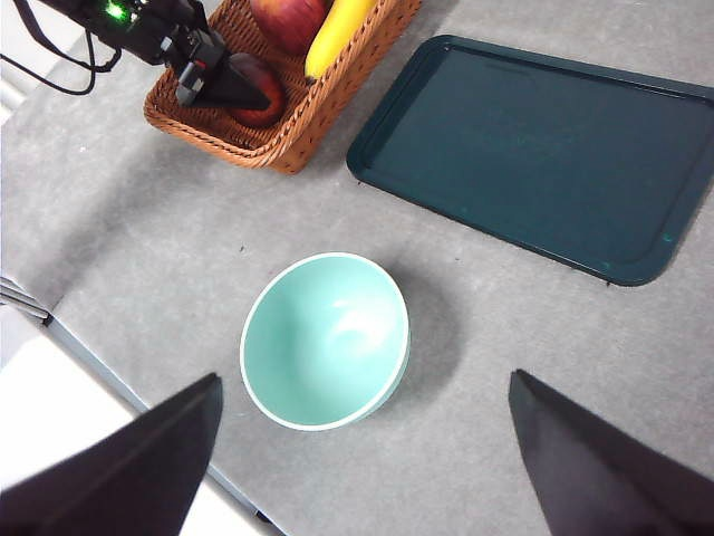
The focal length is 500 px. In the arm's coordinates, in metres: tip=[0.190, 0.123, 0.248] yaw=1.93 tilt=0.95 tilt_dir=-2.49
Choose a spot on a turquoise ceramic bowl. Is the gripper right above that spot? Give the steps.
Turquoise ceramic bowl: pixel (326, 332)
Spot straight below the gripper: (503, 489)
Gap right in the image ≈ -0.119 m
Gap up in the image ≈ 0.114 m
Image right, in the arm's axes = (cos(yaw), sin(yaw)) = (cos(1.93), sin(1.93)) = (-0.352, 0.936)
Image up, in the arm's axes = (-sin(yaw), cos(yaw)) = (-0.936, -0.352)
Move = gap right × image right + gap up × image up = -0.119 × (-0.352, 0.936) + 0.114 × (-0.936, -0.352) = (-0.065, -0.152) m
Target = tip + move = (0.190, 0.123) + (-0.065, -0.152) = (0.125, -0.029) m
Length of the move = √((-0.065)² + (-0.152)²) = 0.165 m
Lined up (within 0.02 m)? 0.165 ≥ 0.02, so no
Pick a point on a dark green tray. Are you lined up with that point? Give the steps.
Dark green tray: pixel (581, 162)
Spot straight below the gripper: (503, 489)
Gap right in the image ≈ 0.087 m
Gap up in the image ≈ 0.216 m
Image right, in the arm's axes = (cos(yaw), sin(yaw)) = (cos(1.93), sin(1.93)) = (-0.352, 0.936)
Image up, in the arm's axes = (-sin(yaw), cos(yaw)) = (-0.936, -0.352)
Move = gap right × image right + gap up × image up = 0.087 × (-0.352, 0.936) + 0.216 × (-0.936, -0.352) = (-0.233, 0.005) m
Target = tip + move = (0.190, 0.123) + (-0.233, 0.005) = (-0.043, 0.128) m
Length of the move = √((-0.233)² + 0.005²) = 0.233 m
Lined up (within 0.02 m)? 0.233 ≥ 0.02, so no
